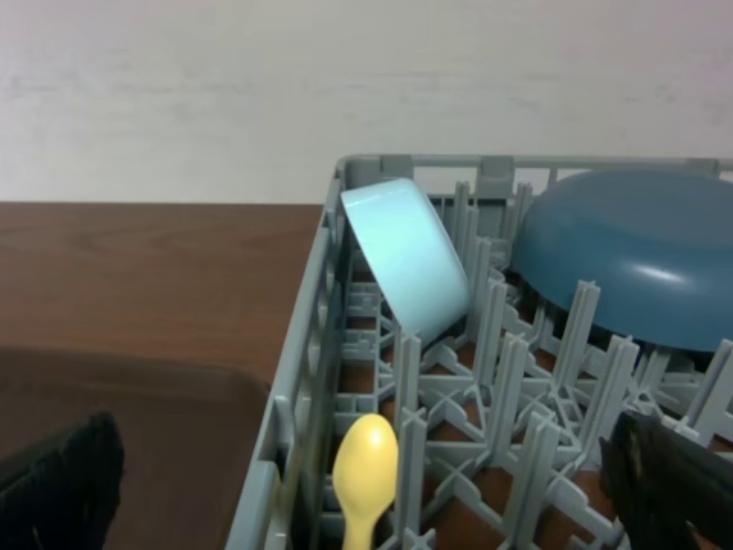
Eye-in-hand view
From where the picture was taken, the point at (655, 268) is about 293 mm away.
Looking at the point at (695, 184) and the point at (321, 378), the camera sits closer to the point at (321, 378).
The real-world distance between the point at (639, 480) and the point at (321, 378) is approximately 207 mm.
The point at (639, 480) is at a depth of 81 mm.
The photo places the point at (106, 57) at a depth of 543 mm.
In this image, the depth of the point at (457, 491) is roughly 262 mm.
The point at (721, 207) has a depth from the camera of 337 mm.
